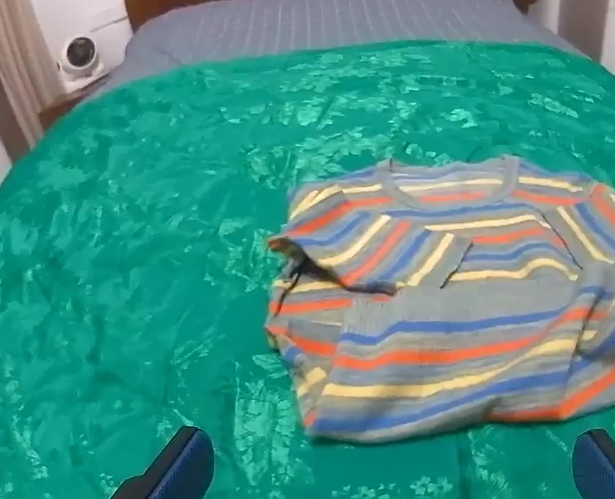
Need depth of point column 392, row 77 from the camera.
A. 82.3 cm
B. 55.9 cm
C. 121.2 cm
A
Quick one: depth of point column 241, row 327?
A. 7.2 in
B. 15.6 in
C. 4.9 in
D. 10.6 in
B
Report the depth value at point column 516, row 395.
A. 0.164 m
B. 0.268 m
B
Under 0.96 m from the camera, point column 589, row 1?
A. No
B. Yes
A
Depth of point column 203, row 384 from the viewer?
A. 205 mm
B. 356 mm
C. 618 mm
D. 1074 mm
B
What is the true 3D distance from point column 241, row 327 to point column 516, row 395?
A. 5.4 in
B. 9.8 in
B
